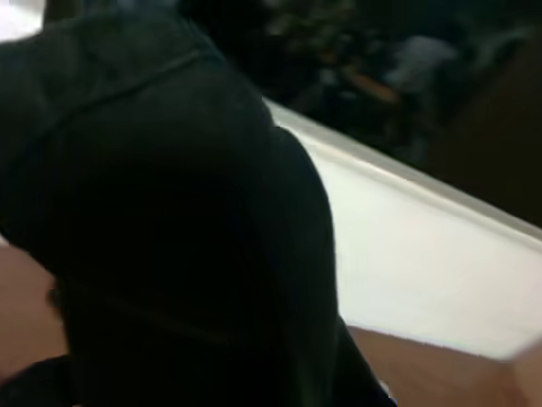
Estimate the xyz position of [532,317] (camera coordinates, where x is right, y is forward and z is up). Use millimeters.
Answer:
(675, 885, -294)

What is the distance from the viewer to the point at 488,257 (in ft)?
2.37

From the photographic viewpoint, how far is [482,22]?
712mm

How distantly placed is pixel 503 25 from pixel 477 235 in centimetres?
43.6

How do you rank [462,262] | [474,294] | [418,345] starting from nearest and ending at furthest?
[462,262]
[474,294]
[418,345]

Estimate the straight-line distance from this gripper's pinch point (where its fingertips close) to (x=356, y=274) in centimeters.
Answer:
65.7

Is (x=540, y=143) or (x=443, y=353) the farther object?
(x=443, y=353)

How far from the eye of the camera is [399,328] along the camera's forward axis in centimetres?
86.1

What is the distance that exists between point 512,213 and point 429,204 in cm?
30.4

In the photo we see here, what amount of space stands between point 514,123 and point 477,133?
77 millimetres

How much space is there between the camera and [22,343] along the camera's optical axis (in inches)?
20.64

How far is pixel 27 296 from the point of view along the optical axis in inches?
22.50

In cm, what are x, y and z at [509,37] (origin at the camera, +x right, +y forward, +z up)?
(49.7, 71.8, 34.5)

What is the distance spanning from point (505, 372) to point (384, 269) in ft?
1.95

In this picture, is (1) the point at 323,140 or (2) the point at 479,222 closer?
(1) the point at 323,140

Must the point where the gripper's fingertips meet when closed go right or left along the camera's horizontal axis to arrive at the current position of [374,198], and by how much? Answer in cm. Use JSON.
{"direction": "right", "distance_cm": 16.7}

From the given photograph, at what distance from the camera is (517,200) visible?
77.6cm

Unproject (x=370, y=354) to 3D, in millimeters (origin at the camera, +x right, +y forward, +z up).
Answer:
(221, 790, -332)

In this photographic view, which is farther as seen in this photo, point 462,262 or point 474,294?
point 474,294

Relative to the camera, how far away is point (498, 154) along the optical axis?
75.3 cm

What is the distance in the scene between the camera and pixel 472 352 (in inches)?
37.71

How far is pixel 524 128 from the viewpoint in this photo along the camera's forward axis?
73.0 cm

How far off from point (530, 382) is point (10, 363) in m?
1.16

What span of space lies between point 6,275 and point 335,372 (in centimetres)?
66.2

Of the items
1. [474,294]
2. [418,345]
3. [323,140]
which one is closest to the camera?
[323,140]

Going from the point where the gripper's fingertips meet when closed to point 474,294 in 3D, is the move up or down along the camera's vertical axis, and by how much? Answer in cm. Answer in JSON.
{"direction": "down", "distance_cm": 17.5}

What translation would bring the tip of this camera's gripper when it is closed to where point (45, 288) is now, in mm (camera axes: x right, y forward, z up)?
(-353, 497, -98)
